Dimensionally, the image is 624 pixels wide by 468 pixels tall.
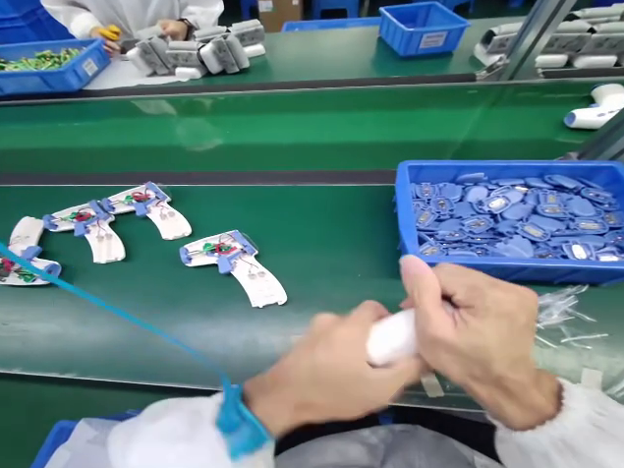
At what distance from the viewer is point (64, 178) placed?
3.267 feet

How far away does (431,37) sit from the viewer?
0.678m

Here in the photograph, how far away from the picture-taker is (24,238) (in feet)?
1.302

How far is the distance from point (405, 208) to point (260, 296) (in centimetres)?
20.6

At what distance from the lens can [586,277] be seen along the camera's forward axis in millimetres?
349

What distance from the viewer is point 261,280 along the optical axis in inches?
13.84

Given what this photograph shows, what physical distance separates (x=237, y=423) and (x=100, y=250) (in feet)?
1.128

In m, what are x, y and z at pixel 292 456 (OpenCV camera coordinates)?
(-0.026, 0.379, 0.370)

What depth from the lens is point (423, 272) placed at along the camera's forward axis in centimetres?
21.5

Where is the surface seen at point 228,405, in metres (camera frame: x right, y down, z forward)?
(-0.054, 0.147, 0.185)

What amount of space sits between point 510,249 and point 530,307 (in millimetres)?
160

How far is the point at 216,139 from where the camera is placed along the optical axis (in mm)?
1198

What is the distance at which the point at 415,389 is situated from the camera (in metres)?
0.291

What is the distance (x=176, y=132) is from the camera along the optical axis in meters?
1.159

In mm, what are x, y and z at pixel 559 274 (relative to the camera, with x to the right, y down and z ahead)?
(258, 57, 345)
